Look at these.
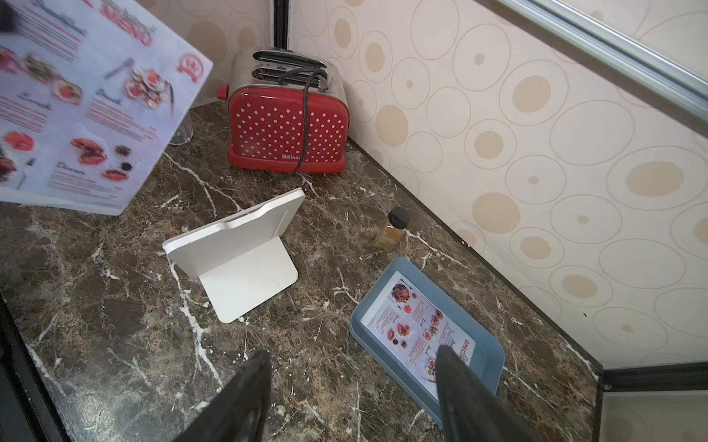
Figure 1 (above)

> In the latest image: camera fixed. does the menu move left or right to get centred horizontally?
right
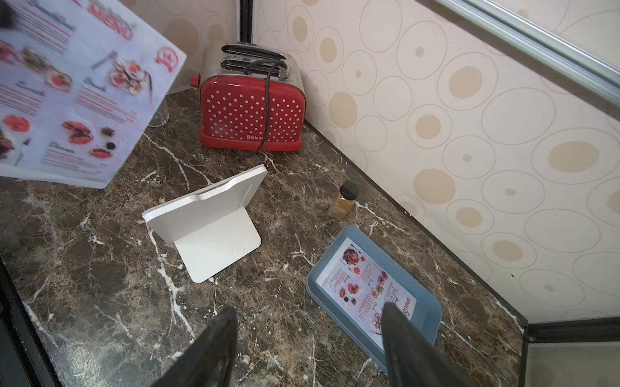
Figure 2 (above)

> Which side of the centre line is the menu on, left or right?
left
